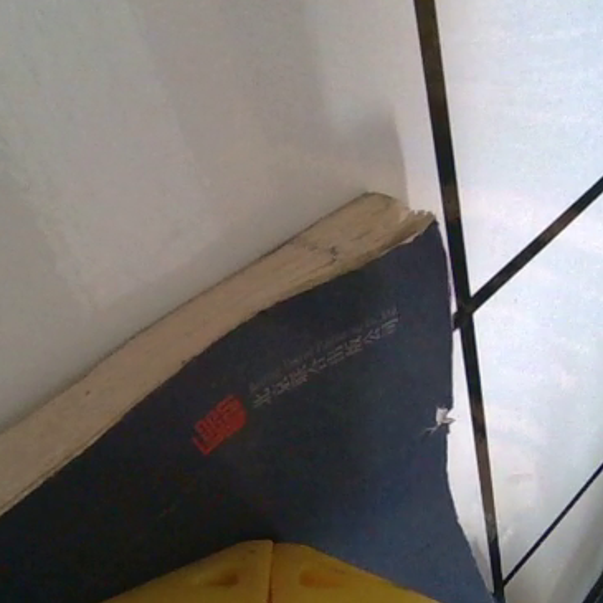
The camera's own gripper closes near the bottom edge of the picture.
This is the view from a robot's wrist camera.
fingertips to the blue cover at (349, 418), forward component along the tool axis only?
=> 0.007m
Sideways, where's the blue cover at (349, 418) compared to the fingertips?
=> 0.013m to the right
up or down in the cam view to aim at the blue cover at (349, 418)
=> Up
